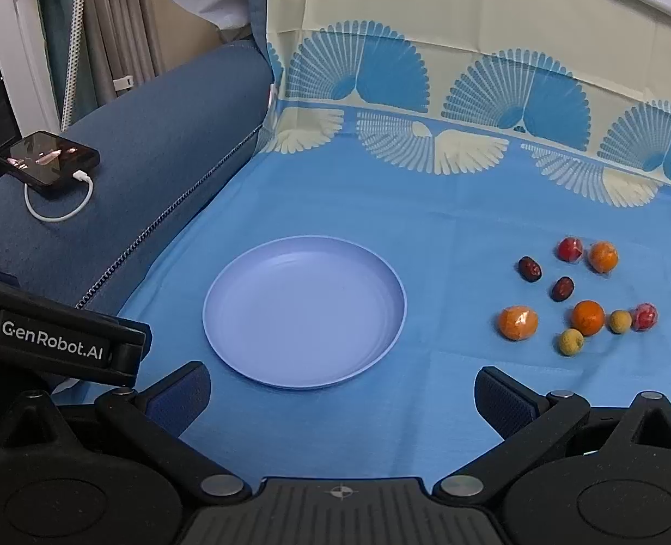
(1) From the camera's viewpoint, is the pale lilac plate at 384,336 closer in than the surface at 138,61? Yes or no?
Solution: Yes.
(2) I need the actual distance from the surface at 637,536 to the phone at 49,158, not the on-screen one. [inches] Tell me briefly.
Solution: Taking depth into account, the surface at 637,536 and the phone at 49,158 are 20 in apart.
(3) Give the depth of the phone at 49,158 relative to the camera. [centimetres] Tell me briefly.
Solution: The phone at 49,158 sits 35 cm from the camera.
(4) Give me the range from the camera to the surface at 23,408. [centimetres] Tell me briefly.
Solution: Seen from the camera, the surface at 23,408 lies at a depth of 7 cm.
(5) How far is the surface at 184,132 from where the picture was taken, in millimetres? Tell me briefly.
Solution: The surface at 184,132 sits 498 mm from the camera.
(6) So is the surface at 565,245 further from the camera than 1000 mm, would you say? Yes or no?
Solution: No.
